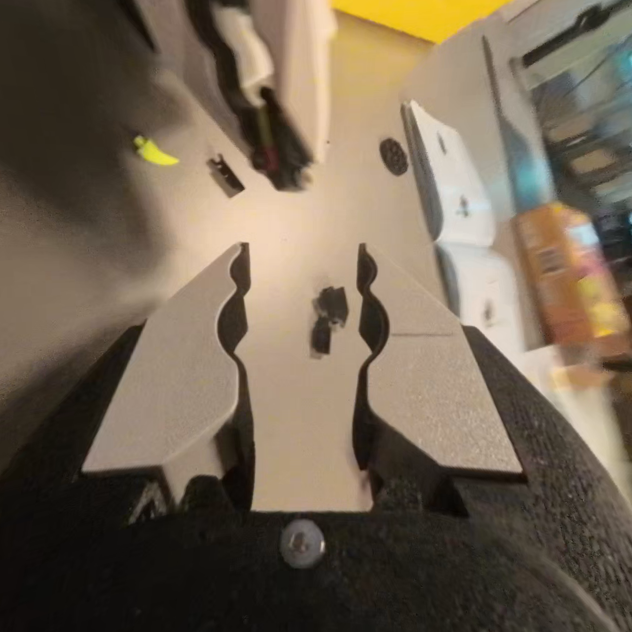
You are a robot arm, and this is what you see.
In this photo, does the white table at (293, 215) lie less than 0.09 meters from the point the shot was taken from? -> no
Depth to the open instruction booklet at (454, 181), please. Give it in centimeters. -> Roughly 35 centimeters from the viewpoint.
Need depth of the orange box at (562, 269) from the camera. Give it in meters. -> That's 0.43 meters.
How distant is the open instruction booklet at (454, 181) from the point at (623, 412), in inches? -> I'd say 105 inches.
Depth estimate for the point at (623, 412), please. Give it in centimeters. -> The depth is 234 centimeters.
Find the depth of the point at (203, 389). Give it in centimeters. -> That's 8 centimeters.
